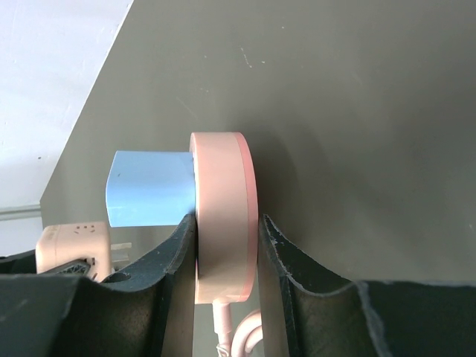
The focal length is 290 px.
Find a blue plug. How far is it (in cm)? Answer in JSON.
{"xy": [149, 188], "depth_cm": 14.6}
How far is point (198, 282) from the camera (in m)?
0.108
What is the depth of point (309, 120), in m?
0.176
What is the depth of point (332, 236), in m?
0.168
